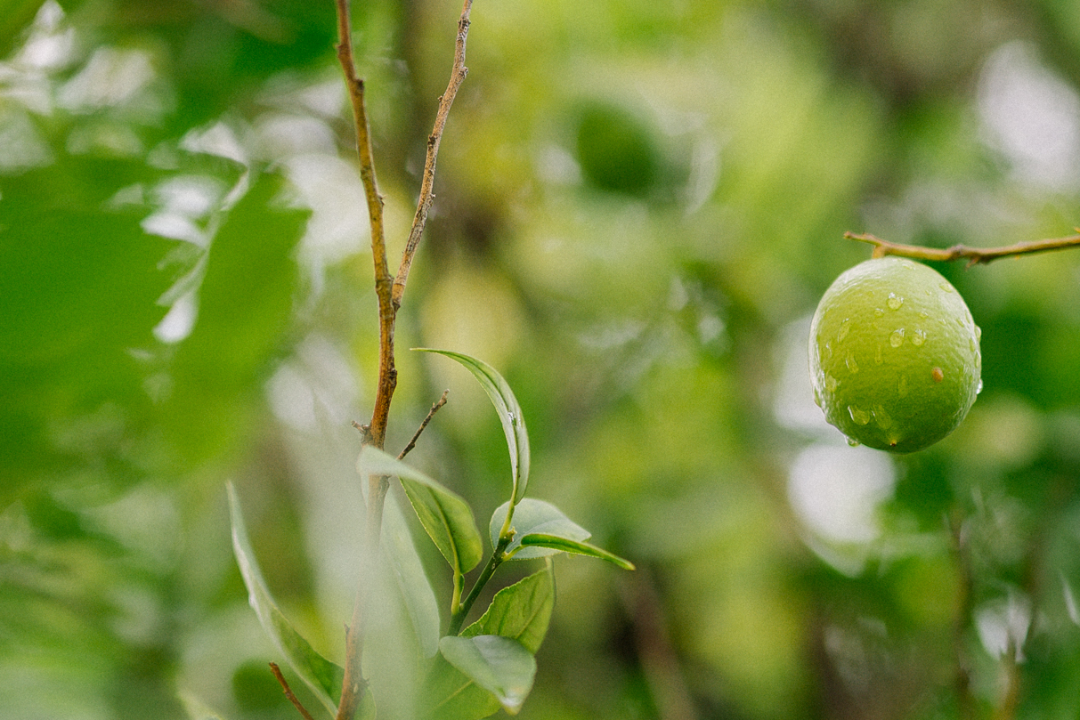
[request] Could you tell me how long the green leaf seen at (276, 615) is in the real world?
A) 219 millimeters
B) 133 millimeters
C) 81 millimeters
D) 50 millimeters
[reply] D
